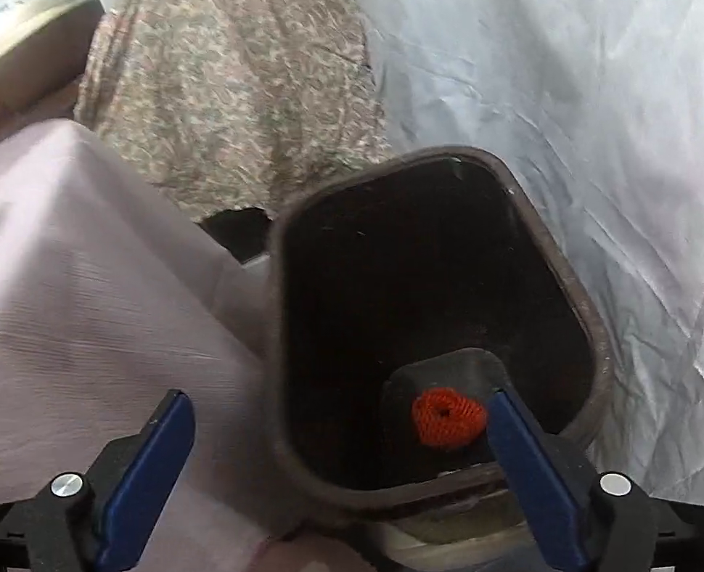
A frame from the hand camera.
Prompt: Find the depth of the point at 64,322.
Response: 17.2cm from the camera.

Prompt: Find the depth of the point at 441,353.
Response: 58.8cm from the camera.

Prompt: Find the depth of the point at 412,154.
Response: 39.8cm from the camera.

Prompt: Find the depth of the point at 234,8.
Response: 63.8cm from the camera.

Prompt: Find the depth of the point at 673,424.
Response: 23.2cm from the camera.

Prompt: Find the depth of the point at 546,145.
Response: 33.1cm from the camera.

Prompt: Report the depth value at the point at 585,504.
Response: Around 6.7cm.

Prompt: Estimate the distance that separates the point at 64,322 and the point at 546,145.
Response: 35.6cm or so.

